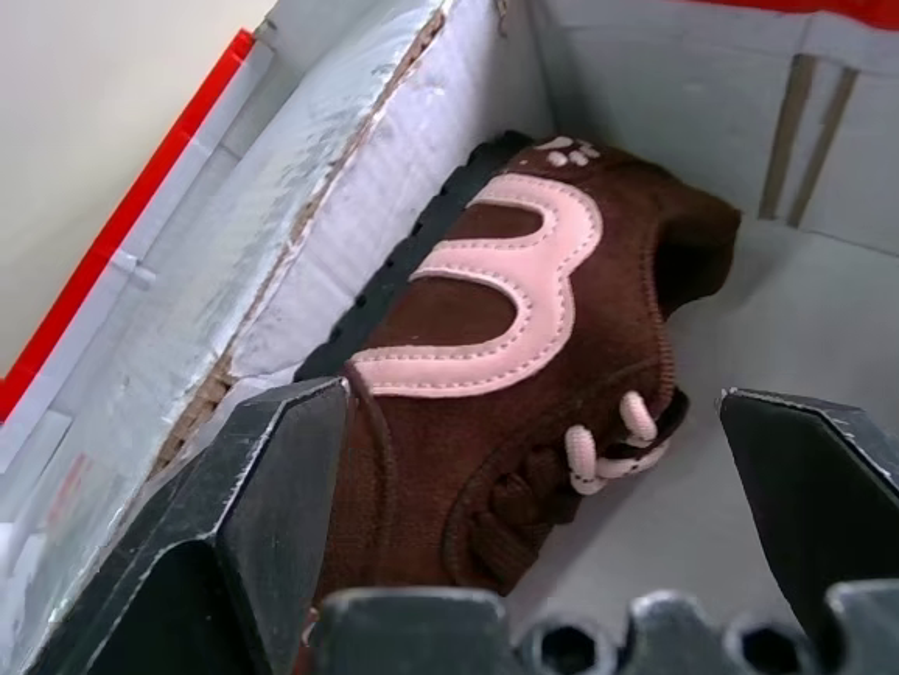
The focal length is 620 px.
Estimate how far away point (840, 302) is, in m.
0.161
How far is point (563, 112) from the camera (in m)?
0.189
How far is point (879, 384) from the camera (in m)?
0.150
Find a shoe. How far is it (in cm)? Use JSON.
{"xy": [514, 377], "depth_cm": 13.2}
